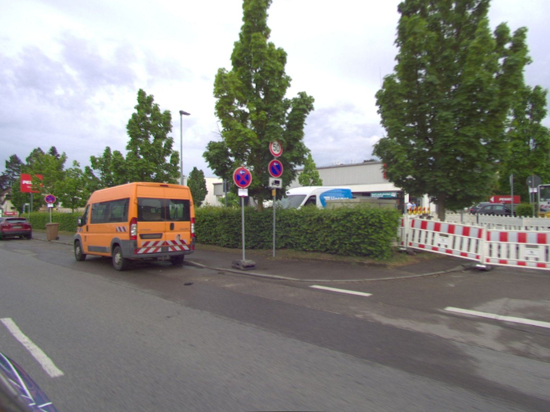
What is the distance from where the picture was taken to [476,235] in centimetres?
900

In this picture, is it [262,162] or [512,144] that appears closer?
[512,144]

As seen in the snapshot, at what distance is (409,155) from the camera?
10589 mm

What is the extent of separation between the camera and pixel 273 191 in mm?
14180

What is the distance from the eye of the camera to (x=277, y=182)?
11773 millimetres

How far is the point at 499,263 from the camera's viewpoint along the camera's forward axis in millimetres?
8626

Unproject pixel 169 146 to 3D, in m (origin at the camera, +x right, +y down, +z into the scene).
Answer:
(-6.19, -3.43, 20.51)

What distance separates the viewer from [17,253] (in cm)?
1661

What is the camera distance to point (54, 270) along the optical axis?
1048cm

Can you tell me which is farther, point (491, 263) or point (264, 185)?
point (264, 185)

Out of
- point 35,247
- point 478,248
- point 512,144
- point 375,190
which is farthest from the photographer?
point 375,190

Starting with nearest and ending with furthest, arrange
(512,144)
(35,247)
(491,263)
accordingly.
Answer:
(491,263), (512,144), (35,247)

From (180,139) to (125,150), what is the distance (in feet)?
15.2

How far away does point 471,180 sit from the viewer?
990cm

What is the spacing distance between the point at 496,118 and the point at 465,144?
5.45ft

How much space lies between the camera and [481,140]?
366 inches

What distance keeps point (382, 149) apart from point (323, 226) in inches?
129

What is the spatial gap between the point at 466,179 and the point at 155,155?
15606 millimetres

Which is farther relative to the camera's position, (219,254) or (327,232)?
(219,254)

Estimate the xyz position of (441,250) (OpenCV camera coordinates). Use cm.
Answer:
(479, 125, 968)

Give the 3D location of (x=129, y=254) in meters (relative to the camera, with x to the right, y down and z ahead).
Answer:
(-3.97, 1.30, 9.56)

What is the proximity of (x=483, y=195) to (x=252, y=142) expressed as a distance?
749cm

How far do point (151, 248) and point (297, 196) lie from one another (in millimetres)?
7835
